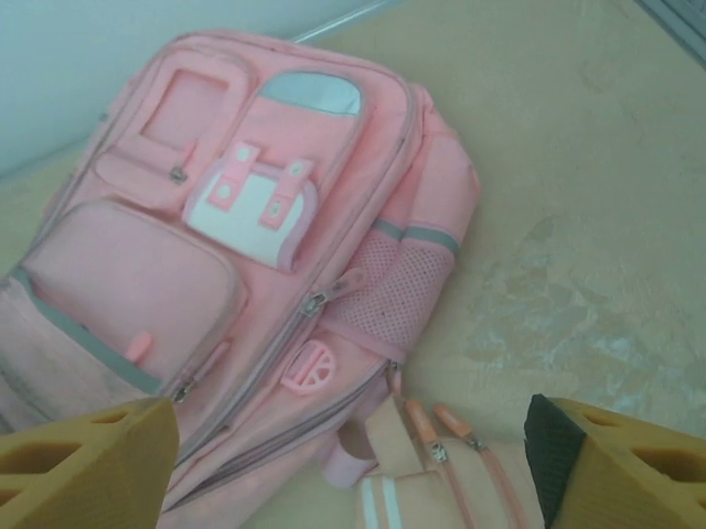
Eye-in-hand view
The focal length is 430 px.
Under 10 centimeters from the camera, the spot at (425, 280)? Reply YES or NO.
NO.
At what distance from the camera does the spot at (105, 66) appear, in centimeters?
About 51.3 centimeters.
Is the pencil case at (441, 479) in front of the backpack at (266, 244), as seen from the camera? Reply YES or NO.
YES.
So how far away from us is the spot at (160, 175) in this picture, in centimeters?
About 35.7 centimeters.
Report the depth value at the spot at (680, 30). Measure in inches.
About 13.9 inches.
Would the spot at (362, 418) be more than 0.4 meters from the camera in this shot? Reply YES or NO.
NO.
